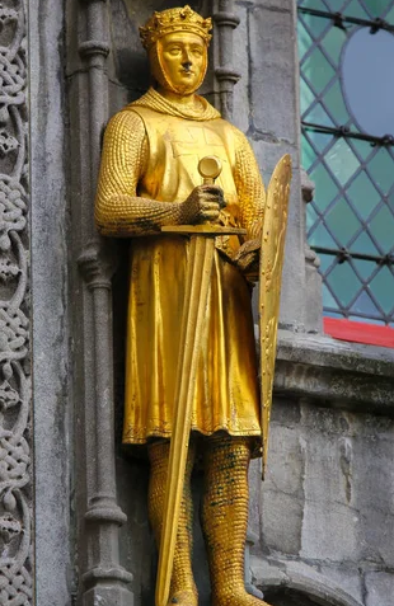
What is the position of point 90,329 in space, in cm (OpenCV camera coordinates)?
(-41, 10, 1229)

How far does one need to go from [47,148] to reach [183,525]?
65.4 inches

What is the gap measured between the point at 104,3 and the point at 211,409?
180 cm

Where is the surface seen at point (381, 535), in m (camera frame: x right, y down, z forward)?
(0.75, 0.95, 13.14)

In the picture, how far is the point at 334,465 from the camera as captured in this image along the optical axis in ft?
43.0

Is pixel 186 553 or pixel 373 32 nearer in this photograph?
pixel 186 553

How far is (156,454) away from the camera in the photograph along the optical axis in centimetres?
1205

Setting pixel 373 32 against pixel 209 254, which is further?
pixel 373 32

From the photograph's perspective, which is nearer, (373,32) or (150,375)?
(150,375)

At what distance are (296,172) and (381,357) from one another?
880 millimetres

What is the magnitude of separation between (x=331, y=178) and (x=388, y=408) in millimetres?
1188

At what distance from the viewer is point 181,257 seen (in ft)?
39.9

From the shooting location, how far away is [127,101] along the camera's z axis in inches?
504

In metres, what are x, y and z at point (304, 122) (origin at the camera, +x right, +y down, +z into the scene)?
(0.46, -0.78, 13.89)

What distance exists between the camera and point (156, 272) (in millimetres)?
12180

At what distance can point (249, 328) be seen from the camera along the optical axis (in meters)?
12.3

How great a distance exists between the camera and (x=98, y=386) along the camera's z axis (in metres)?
12.2

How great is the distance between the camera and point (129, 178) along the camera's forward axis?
12.3 m

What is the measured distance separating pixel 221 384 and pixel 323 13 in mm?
2627

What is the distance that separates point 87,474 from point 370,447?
1.58 meters

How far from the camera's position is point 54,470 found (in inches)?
478
